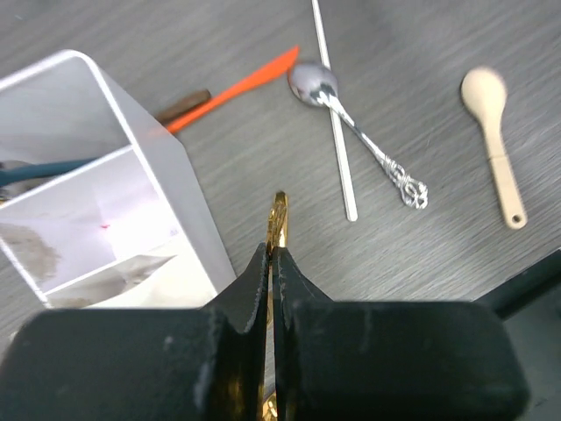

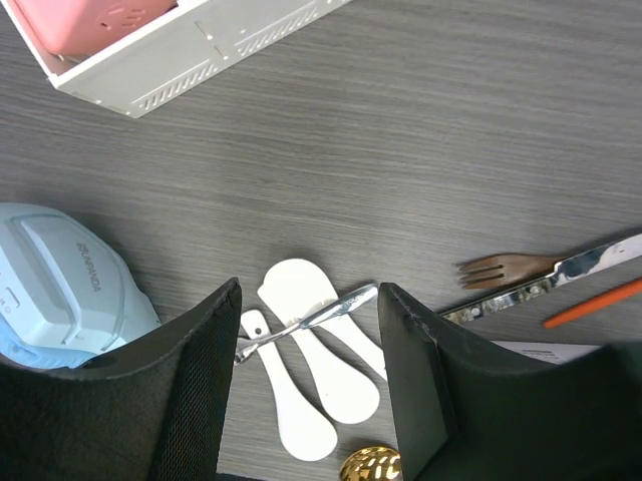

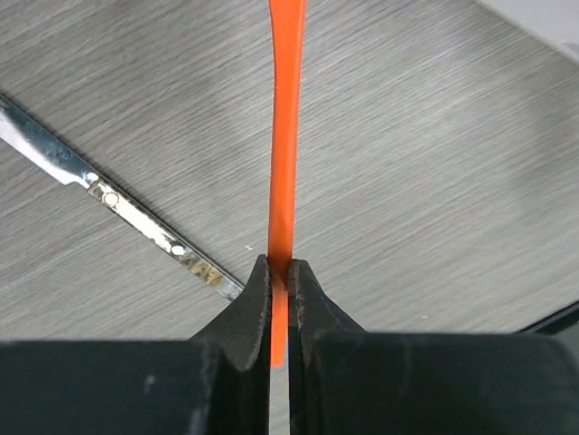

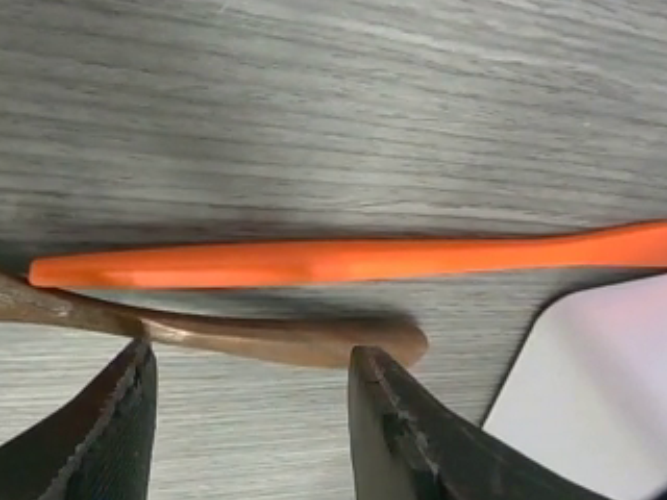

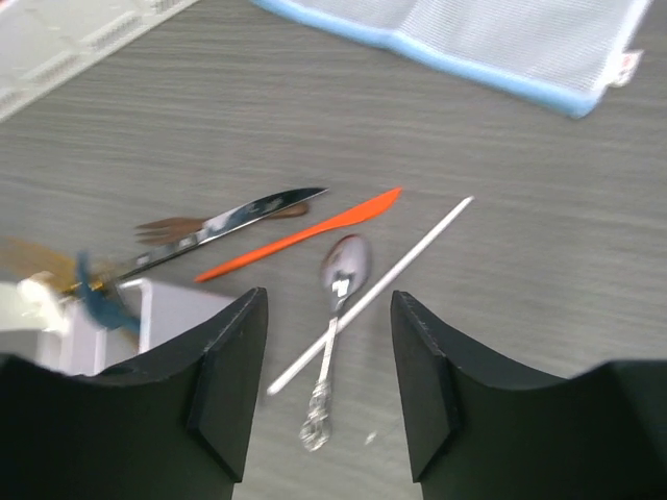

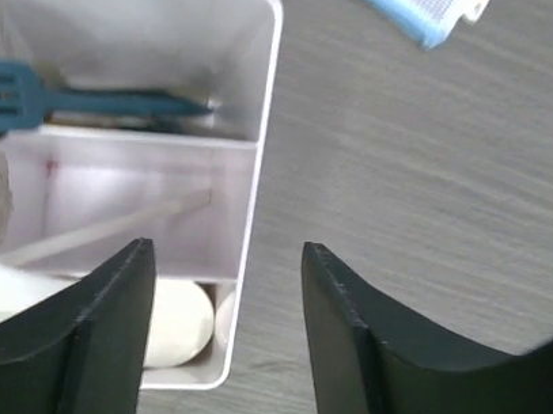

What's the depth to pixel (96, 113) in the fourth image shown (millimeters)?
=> roughly 123 millimetres
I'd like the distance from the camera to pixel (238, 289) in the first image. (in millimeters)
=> roughly 96 millimetres
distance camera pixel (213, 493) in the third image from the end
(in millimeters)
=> roughly 213 millimetres
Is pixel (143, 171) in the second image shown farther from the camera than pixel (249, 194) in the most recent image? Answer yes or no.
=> yes
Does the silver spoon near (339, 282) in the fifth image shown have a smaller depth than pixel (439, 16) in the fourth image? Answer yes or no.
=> no
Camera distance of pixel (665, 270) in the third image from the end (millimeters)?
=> roughly 227 millimetres
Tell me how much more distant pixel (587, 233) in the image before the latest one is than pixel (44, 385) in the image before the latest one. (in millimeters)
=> roughly 241 millimetres
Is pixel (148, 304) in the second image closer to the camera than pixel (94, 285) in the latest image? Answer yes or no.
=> no
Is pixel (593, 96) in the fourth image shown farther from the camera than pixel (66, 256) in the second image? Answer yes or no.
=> no
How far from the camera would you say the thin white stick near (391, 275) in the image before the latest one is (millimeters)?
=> roughly 309 millimetres
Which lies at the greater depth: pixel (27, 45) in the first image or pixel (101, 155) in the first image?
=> pixel (27, 45) in the first image
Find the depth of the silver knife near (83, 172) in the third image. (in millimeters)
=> roughly 229 millimetres
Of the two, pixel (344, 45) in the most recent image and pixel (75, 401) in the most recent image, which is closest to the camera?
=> pixel (75, 401) in the most recent image
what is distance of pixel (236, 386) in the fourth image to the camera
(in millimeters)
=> roughly 185 millimetres
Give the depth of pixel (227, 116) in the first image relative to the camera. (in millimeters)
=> roughly 299 millimetres
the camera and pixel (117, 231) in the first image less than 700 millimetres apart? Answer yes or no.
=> yes
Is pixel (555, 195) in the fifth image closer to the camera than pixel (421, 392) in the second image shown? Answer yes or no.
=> no
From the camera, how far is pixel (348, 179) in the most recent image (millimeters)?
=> roughly 316 millimetres
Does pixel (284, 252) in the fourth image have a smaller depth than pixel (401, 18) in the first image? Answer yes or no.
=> yes
